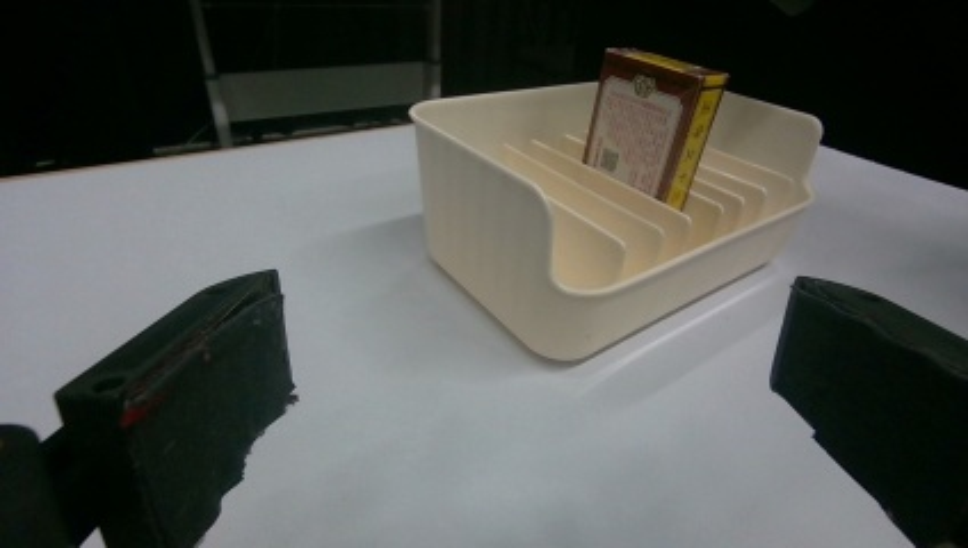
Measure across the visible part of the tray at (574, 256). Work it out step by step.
Physical size ≈ 23.8 cm
Edges: (427, 238), (811, 196)
Size in the image = √((811 − 427)² + (238 − 196)²) = 386 px
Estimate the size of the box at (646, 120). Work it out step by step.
Physical size ≈ 6.7 cm
Edges: (626, 180), (668, 60)
Size in the image = √((668 − 626)² + (180 − 60)²) = 127 px
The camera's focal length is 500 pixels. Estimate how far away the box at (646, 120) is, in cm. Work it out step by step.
Distance from the camera = focal length × physical size / size in the image = 500 × 6.7 / 127 = 26.4 cm
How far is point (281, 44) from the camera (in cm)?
156.2
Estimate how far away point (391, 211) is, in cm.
36.8
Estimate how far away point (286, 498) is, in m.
0.181
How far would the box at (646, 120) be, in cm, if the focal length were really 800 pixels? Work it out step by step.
Distance from the camera = focal length × physical size / size in the image = 800 × 6.7 / 127 = 42.2 cm
